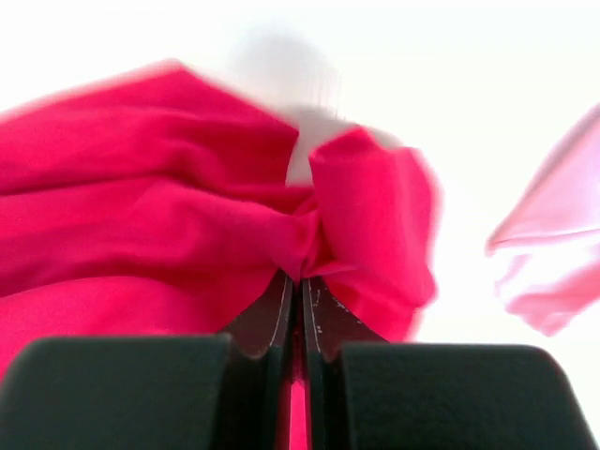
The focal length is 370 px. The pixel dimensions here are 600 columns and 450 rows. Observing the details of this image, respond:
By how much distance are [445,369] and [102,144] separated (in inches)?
7.39

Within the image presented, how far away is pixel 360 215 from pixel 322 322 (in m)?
0.067

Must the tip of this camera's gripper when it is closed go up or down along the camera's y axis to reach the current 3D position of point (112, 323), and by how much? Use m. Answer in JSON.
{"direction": "down", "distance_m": 0.028}

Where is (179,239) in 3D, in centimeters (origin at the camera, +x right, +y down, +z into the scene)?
(-6.0, 0.5, 18.1)

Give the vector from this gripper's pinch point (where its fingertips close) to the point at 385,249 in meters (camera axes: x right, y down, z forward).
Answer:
(0.036, -0.009, 0.002)

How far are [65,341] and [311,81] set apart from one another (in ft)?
0.606

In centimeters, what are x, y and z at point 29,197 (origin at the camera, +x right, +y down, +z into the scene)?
(-13.5, -1.6, 18.0)

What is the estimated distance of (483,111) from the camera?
20.7 cm

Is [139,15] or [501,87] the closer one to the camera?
[139,15]

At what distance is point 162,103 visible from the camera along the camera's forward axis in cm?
18.4

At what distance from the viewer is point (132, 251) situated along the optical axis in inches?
7.20

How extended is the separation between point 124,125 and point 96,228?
5.4cm

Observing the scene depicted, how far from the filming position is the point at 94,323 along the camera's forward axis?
0.173m

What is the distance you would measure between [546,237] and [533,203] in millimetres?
26

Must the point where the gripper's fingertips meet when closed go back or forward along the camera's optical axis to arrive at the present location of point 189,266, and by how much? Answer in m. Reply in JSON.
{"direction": "forward", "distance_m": 0.034}

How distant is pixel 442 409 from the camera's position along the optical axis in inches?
1.18

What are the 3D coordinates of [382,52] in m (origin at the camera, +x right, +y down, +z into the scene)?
(0.043, -0.094, 0.193)

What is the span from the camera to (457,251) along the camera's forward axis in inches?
9.07

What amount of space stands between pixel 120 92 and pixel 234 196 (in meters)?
0.076

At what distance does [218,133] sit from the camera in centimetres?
18.6

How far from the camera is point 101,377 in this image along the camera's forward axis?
0.104 ft

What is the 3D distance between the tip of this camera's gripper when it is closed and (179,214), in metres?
0.069

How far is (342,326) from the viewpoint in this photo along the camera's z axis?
84mm

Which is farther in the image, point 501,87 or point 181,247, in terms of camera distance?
point 501,87
